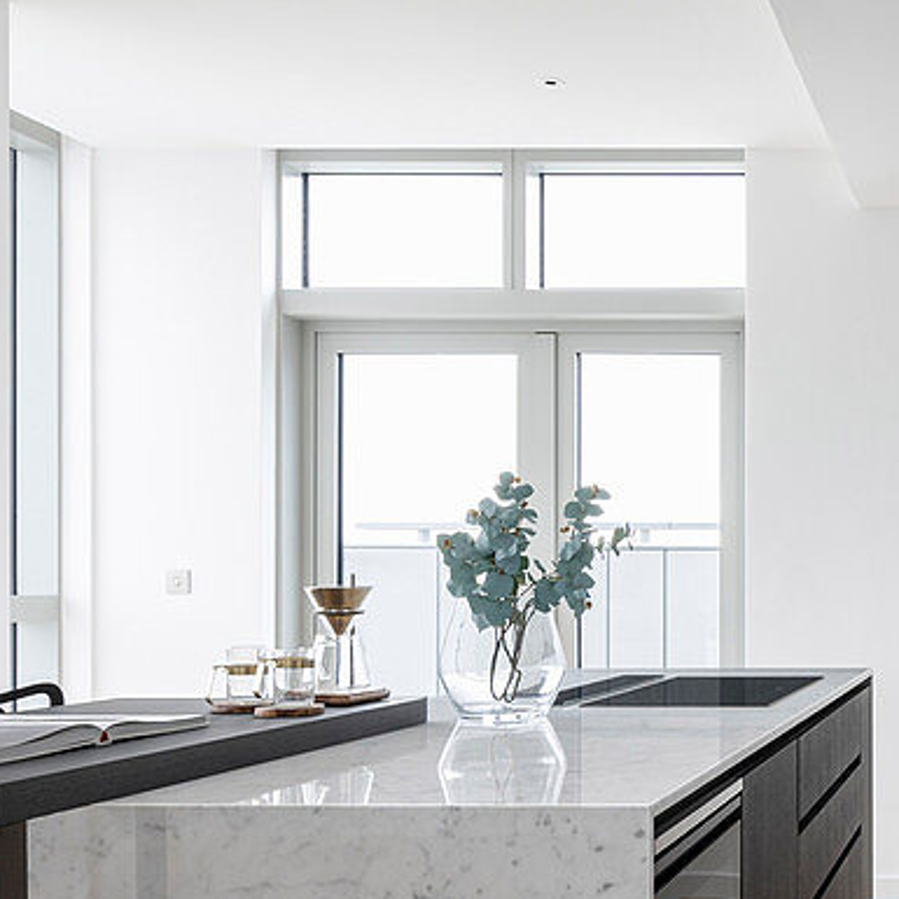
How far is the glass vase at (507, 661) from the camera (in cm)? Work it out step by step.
Endpoints: (438, 664), (567, 664)
Actual span ≈ 21.3 cm
Apparent span = 567 - 438 = 129 px
Focal length ≈ 1870 px
Depth = focal length · actual span / apparent span = 1870 · 21.3 / 129 = 308.8 cm
